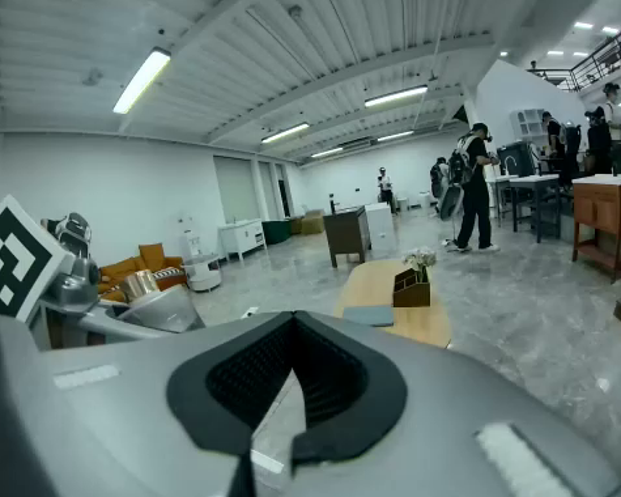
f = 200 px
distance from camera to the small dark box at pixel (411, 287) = 80 cm
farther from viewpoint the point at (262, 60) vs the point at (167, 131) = The point at (167, 131)
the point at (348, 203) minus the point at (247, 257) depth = 123 cm
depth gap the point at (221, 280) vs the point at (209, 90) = 99 cm
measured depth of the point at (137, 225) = 249 cm
